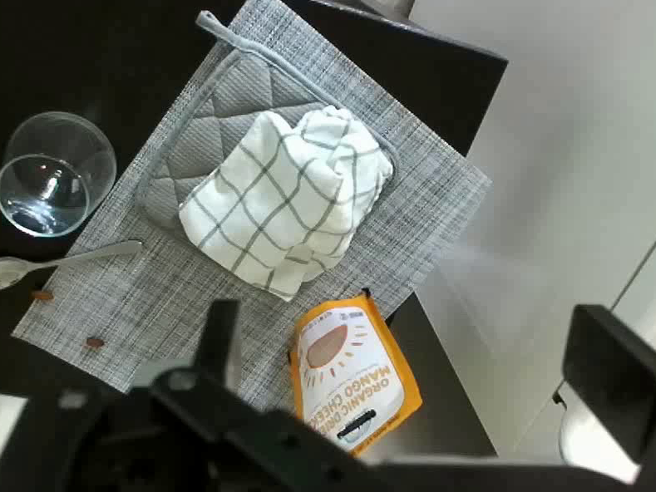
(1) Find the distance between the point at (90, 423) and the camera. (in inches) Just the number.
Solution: 3.9
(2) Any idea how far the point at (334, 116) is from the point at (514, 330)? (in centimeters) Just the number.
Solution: 32.9
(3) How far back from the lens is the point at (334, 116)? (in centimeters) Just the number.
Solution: 54.8
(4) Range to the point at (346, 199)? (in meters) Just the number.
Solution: 0.510
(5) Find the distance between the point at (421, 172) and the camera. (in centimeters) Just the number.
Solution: 61.9
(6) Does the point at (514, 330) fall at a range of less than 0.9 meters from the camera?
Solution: Yes.
